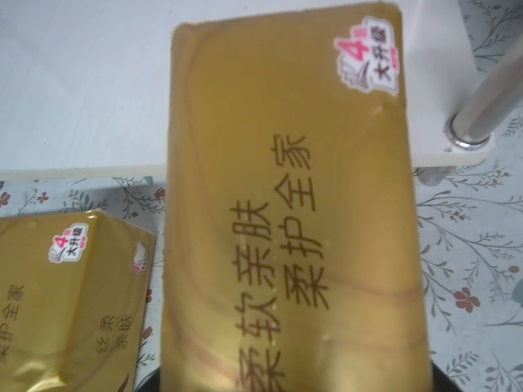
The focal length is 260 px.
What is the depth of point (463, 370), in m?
0.199
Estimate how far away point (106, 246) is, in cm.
18.9
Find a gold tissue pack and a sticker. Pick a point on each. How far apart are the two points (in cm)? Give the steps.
Gold tissue pack: pixel (34, 372), depth ~ 14.8 cm
Sticker: pixel (370, 53), depth ~ 7.6 cm
Difference in the image plane ~ 21.7 cm
Depth difference = 14.8 - 7.6 = 7.2 cm
Distance = sqrt(difference in the image plane**2 + depth difference**2) = sqrt(21.7**2 + 7.2**2) = 22.9 cm
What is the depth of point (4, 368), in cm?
14.7
